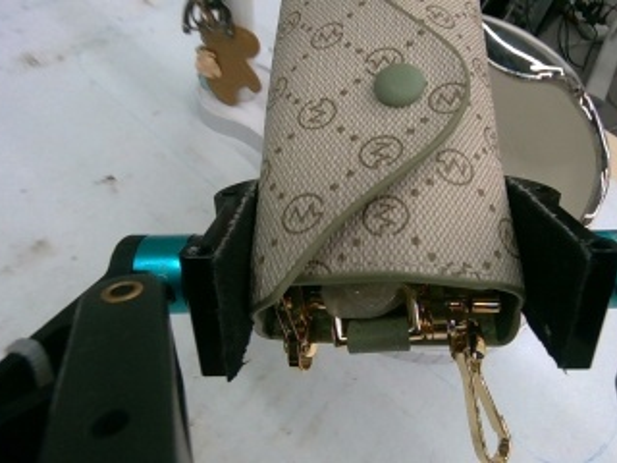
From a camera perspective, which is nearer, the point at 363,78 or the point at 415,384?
the point at 363,78

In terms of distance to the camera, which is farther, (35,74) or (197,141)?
(35,74)

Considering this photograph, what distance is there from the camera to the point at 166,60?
1.015 feet

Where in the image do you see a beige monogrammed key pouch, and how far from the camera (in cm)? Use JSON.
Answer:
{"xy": [384, 164], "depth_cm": 8.8}

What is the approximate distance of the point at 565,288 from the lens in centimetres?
7.7

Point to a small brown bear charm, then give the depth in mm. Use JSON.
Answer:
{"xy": [226, 68], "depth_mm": 249}

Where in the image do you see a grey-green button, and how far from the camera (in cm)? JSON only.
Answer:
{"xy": [400, 87], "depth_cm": 9.2}

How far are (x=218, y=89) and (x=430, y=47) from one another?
7.60 inches

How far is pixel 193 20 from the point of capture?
236mm

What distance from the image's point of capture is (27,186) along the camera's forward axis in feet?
0.816

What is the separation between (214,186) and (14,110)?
13.7cm

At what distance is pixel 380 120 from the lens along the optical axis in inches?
3.63

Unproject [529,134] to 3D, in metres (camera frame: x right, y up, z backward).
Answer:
(0.095, 0.042, -0.171)

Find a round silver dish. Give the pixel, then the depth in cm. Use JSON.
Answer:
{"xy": [536, 107], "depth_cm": 16.3}

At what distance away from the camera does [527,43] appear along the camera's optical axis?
15.5 centimetres

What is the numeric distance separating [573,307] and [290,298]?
0.057 meters

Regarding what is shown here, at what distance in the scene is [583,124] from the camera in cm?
15.5

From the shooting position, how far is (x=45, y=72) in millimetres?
296

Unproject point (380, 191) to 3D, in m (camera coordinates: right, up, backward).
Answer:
(0.015, 0.008, -0.087)

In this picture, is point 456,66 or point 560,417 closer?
point 456,66

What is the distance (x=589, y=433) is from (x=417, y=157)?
0.197m

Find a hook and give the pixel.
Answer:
(482, 409)
